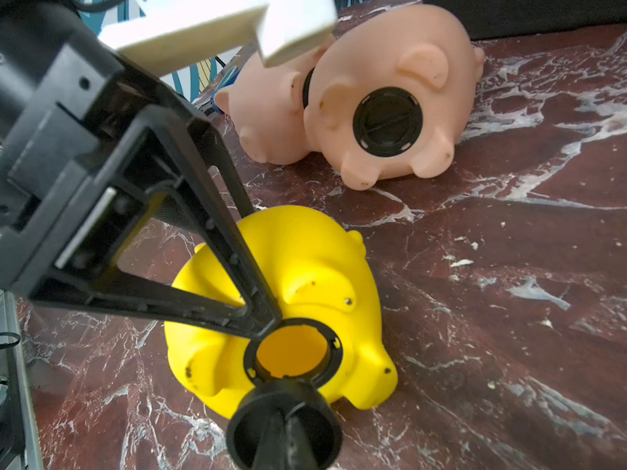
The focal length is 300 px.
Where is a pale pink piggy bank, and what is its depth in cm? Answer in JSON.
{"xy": [393, 83], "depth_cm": 18.0}
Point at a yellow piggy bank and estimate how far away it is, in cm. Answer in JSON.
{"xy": [322, 346], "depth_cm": 13.9}
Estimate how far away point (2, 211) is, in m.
0.092
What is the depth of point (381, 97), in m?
0.189
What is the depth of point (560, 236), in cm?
17.0
